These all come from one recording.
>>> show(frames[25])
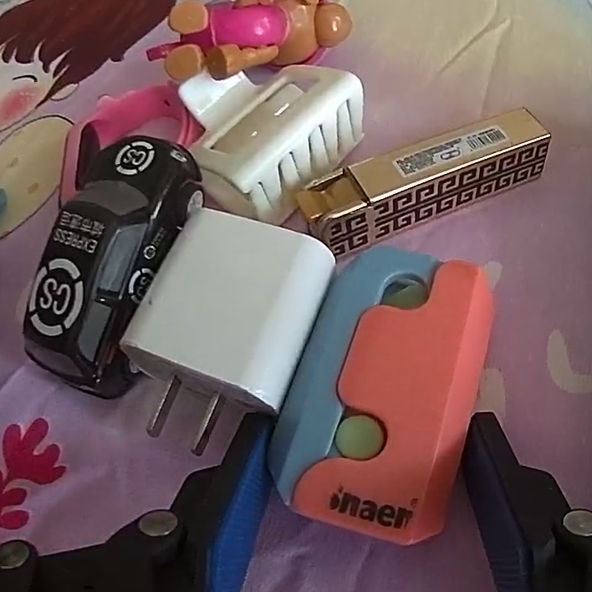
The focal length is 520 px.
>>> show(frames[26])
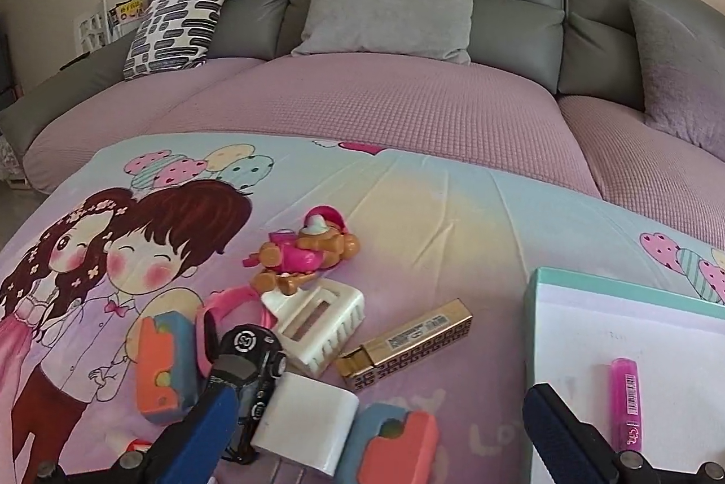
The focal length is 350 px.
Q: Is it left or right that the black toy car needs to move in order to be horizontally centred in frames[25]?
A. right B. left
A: A. right
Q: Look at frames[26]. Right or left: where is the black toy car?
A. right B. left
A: B. left
